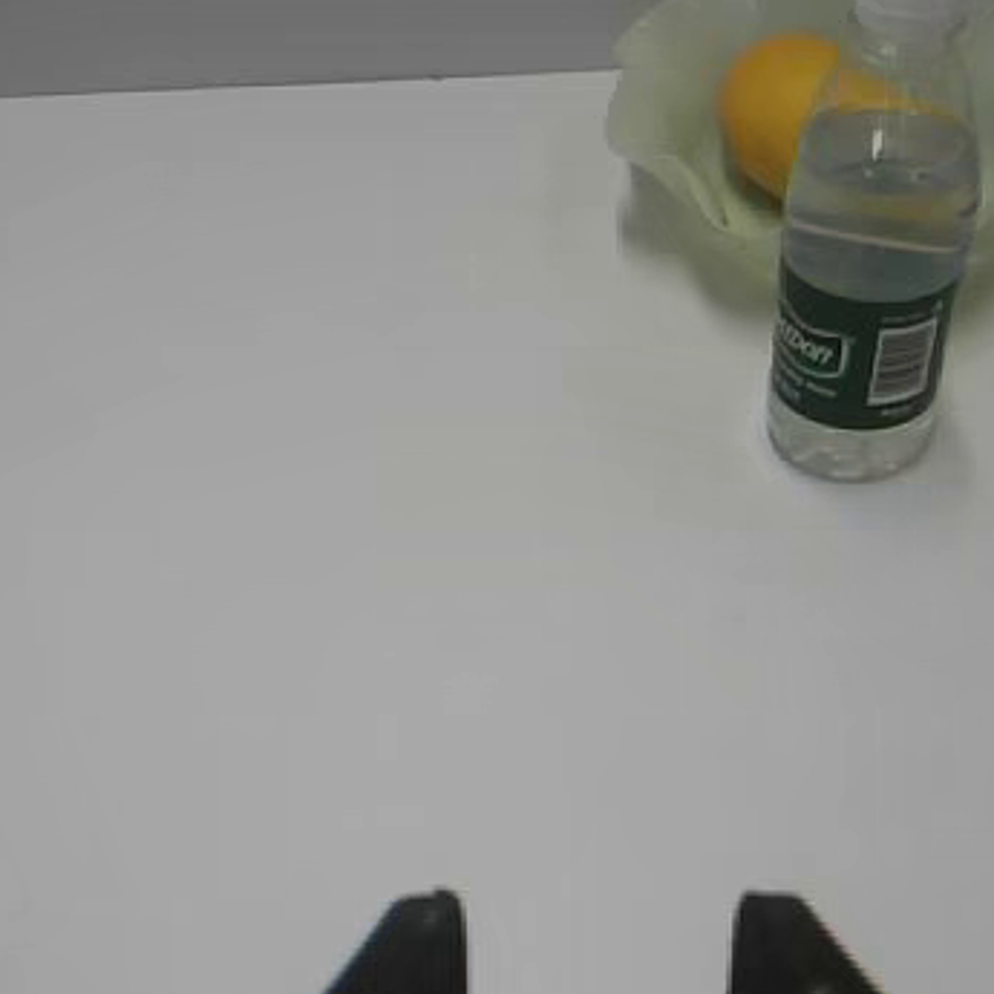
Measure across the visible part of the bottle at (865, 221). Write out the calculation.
True size ~ 5.7 cm
Opposite edges: (784, 206), (968, 242)
Apparent size = sqrt((968 - 784)**2 + (242 - 206)**2) = 187 px
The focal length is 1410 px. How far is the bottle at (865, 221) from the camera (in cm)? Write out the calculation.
Distance from the camera = focal length * true size / apparent size = 1410 * 5.7 / 187 = 43.0 cm
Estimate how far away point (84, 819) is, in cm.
41.2
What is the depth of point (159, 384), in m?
0.541
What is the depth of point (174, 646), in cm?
45.4
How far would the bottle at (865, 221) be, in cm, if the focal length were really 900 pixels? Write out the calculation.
Distance from the camera = focal length * true size / apparent size = 900 * 5.7 / 187 = 27.4 cm
